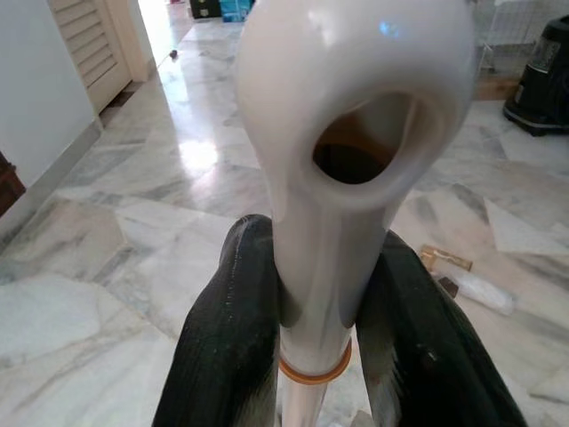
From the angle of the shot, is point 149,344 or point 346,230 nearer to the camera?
point 346,230

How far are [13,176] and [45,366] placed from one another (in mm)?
691

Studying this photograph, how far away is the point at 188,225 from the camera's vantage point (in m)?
1.192

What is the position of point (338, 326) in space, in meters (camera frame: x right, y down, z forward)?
(0.011, 0.026, 0.085)

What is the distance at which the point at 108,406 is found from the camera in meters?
0.775

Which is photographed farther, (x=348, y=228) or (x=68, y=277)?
(x=68, y=277)

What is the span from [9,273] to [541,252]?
1.555 m

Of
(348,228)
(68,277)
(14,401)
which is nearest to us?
(348,228)

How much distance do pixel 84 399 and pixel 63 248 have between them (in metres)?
0.528

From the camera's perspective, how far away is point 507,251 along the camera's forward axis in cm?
104.2

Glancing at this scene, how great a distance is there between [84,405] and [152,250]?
1.475 ft

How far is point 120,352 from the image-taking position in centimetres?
86.1

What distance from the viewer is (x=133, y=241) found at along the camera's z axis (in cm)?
114.4

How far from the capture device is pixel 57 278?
1041 millimetres

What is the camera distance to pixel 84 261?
1.086 metres

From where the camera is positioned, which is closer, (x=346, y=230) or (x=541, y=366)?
(x=346, y=230)

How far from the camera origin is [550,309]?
895mm

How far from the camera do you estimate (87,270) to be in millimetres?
1060

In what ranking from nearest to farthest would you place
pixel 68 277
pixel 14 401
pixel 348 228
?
pixel 348 228 → pixel 14 401 → pixel 68 277

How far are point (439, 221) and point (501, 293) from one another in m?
0.322

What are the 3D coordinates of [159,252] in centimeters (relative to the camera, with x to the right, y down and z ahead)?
(-39.9, 11.8, 110.4)

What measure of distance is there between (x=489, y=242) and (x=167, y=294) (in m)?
0.937

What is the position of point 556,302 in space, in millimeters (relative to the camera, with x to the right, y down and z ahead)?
(666, 224, 907)
